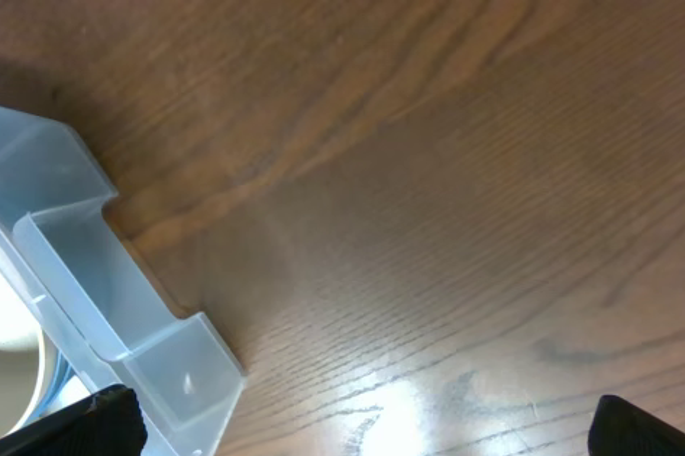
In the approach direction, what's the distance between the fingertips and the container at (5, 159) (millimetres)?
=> around 188 mm
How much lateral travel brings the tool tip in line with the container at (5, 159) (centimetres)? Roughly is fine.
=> left: 20 cm
